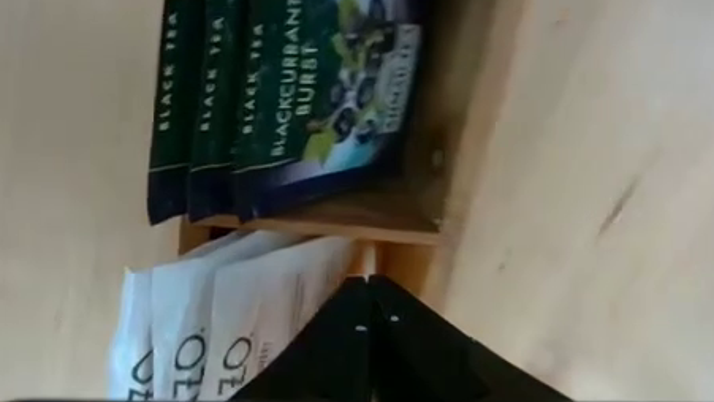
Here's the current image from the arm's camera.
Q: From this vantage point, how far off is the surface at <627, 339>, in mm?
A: The camera is 246 mm from the surface at <627, 339>.
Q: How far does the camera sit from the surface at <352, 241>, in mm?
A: 150 mm, roughly.
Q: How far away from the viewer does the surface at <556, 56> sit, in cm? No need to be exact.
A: About 19 cm from the camera.
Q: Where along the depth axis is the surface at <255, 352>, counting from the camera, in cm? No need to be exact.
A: It's roughly 13 cm from the lens.
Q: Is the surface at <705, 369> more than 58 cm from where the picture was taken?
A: Nope
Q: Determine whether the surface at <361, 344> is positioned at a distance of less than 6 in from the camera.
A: Yep
